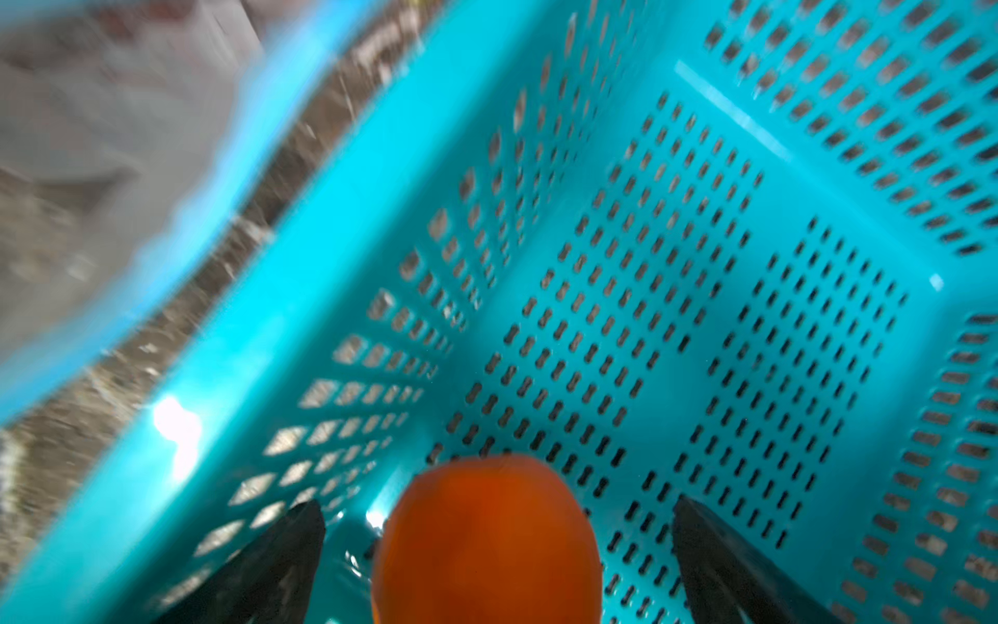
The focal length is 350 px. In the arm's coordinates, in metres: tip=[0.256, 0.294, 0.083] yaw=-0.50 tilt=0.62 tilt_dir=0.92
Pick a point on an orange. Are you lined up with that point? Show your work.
Orange: at (487, 539)
Spot straight below the gripper: (496, 520)
Offset right in the picture: about -0.003 m
Offset up in the picture: about -0.004 m
Picture right, in the arm's axes = (cos(yaw), sin(yaw)) = (cos(-0.50), sin(-0.50)) = (0.878, -0.479)
Picture up, in the arm's axes = (-sin(yaw), cos(yaw)) = (0.479, 0.878)
Move = offset right * picture right + offset up * picture up = -0.003 * (0.878, -0.479) + (-0.004) * (0.479, 0.878) = (-0.005, -0.002) m
Goal = tip + move = (0.256, 0.294) + (-0.005, -0.002) = (0.251, 0.292) m
Length of the move = sqrt((-0.005)^2 + (-0.002)^2) = 0.005 m
Lined up (within 0.02 m)? 0.005 < 0.02, so yes
